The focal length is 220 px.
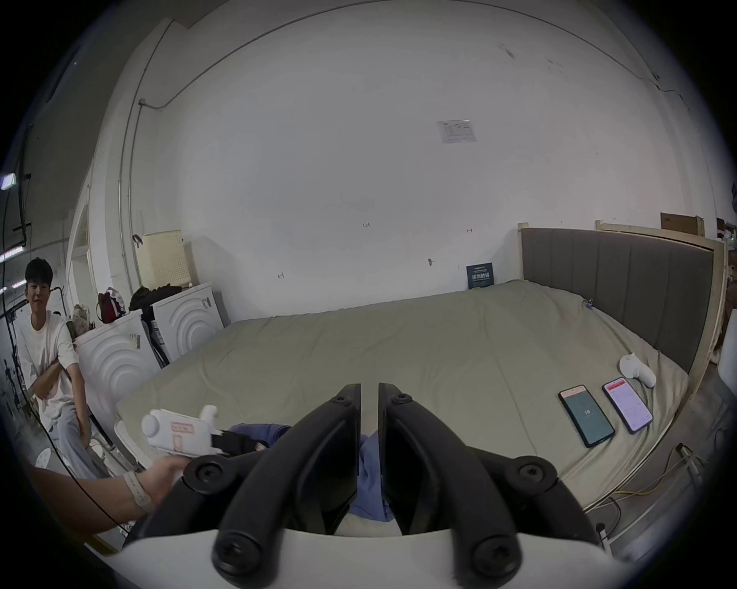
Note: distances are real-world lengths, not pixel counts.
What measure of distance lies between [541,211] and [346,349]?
1.43 metres

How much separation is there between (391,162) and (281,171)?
714 millimetres

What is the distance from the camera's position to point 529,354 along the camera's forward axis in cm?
48.5

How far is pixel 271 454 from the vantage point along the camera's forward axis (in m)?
0.05

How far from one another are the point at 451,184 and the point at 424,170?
17.7cm

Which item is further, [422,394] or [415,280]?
[415,280]

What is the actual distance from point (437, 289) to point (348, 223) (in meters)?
0.67

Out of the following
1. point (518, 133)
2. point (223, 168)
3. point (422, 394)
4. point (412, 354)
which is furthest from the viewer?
point (223, 168)

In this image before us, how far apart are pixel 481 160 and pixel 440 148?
0.27 m

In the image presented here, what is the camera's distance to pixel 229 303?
1.54m

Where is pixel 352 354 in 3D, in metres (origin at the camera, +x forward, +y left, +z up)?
(0.727, 0.055, -0.204)

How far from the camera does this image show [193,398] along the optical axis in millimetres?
540

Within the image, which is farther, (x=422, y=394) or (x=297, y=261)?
(x=297, y=261)

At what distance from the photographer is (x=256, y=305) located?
1.50m

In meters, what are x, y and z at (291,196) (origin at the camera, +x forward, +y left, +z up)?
(1.259, 0.497, 0.631)

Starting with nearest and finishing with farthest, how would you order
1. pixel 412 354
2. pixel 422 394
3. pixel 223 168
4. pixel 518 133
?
1. pixel 422 394
2. pixel 412 354
3. pixel 518 133
4. pixel 223 168

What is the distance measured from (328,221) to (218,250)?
0.95 m

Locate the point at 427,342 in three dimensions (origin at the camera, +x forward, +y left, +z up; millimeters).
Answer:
(701, -195, -158)

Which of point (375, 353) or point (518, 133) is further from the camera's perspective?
point (518, 133)

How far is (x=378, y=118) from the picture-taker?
105.8 centimetres

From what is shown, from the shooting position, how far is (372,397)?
49.7 cm

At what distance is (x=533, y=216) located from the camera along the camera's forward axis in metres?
1.07

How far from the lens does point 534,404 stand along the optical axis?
1.099 feet
